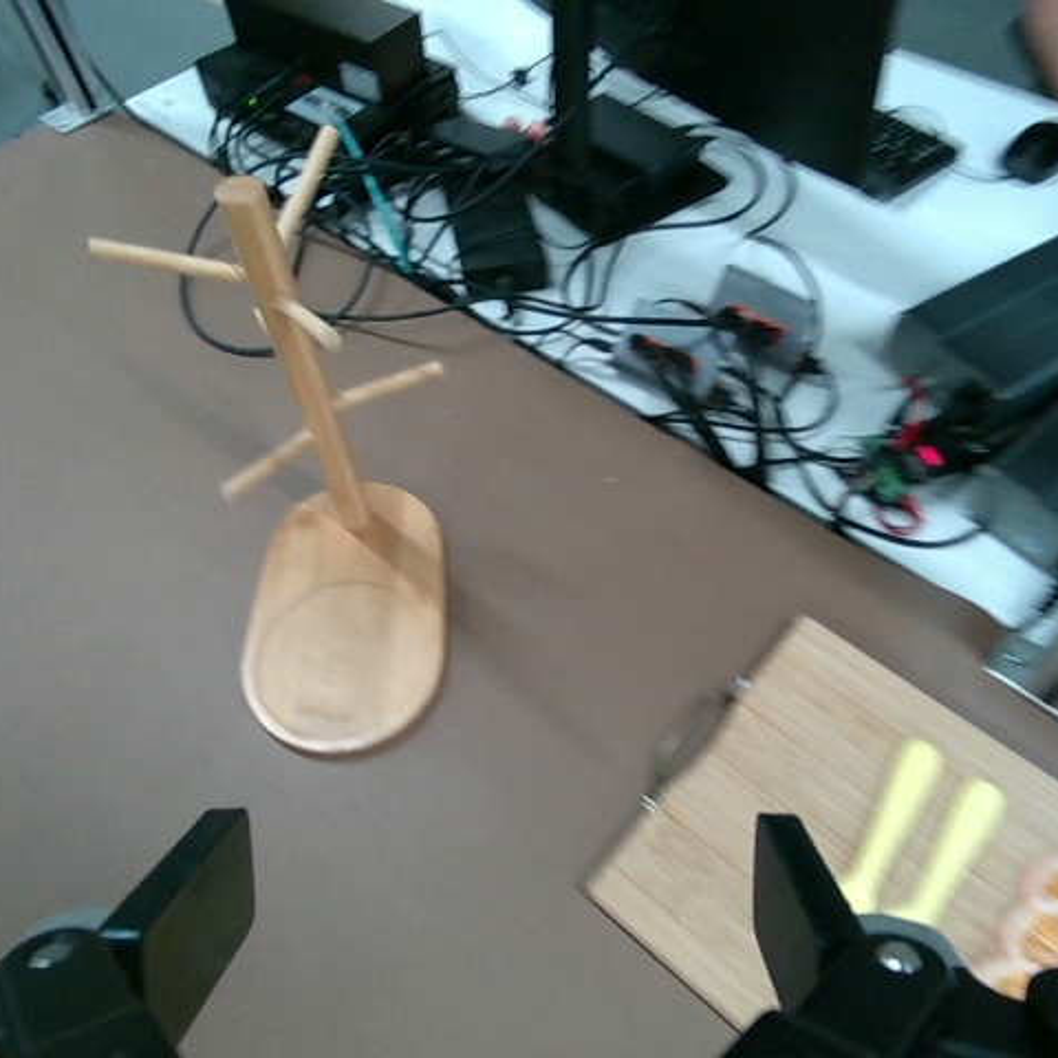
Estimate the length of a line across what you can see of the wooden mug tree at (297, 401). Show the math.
True size ≈ 33.8 cm
Edge pixels: (222, 183), (410, 724)
Apparent size = √((410 - 222)² + (724 - 183)²) = 573 px
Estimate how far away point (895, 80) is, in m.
1.035
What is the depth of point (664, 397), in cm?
73.5
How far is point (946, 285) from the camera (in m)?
0.822
